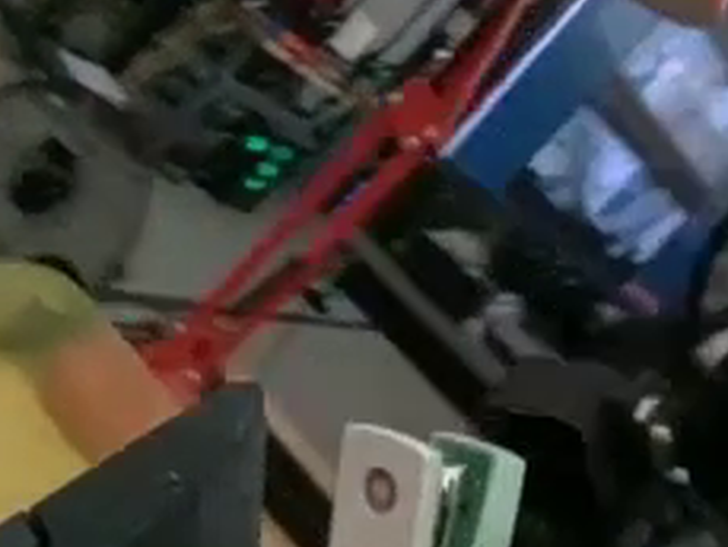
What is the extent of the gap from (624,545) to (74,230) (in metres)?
2.421

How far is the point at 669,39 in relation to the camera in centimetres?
118.8

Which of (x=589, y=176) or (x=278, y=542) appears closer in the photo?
(x=278, y=542)

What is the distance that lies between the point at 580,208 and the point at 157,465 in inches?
48.80

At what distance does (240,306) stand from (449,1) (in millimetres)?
4446

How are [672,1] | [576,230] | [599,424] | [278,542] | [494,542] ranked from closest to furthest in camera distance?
[494,542] < [599,424] < [672,1] < [278,542] < [576,230]

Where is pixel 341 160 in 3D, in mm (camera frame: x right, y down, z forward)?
(-14, -76, 686)

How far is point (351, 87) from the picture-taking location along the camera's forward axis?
4.933 metres

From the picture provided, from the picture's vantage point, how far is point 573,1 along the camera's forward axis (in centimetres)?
107.2

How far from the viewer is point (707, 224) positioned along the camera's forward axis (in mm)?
1488

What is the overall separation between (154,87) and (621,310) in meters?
3.354

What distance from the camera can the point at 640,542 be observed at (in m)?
0.359

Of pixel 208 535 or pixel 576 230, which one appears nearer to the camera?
pixel 208 535

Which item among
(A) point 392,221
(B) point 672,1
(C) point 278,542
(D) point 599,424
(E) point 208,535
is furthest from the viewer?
(A) point 392,221

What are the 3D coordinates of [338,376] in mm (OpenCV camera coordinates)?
(-93, 397, 4030)

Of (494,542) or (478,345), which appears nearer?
(494,542)

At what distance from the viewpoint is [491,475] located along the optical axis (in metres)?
0.299

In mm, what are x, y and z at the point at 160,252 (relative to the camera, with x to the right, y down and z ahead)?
(-728, -78, 3756)

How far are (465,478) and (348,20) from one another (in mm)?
4773

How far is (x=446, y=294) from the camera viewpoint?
1155 mm

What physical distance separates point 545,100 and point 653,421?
81.1 cm

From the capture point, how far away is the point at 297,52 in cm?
480.3

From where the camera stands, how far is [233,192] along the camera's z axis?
479.2cm
